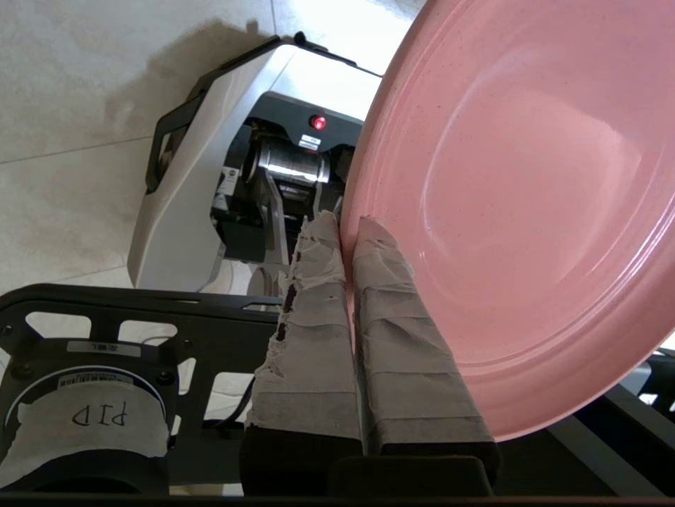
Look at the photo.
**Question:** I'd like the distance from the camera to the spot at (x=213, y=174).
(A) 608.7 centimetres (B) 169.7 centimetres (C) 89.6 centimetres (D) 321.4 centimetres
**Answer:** (C) 89.6 centimetres

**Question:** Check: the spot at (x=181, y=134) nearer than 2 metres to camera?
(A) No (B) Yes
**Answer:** (B) Yes

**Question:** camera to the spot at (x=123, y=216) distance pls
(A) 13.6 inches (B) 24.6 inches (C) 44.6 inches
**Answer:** (C) 44.6 inches

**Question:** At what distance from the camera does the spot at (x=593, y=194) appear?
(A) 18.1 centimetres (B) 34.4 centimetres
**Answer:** (A) 18.1 centimetres

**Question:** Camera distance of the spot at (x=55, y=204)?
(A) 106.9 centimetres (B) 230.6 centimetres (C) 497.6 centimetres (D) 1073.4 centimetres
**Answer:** (A) 106.9 centimetres

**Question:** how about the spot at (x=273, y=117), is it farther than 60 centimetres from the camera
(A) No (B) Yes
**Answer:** (B) Yes

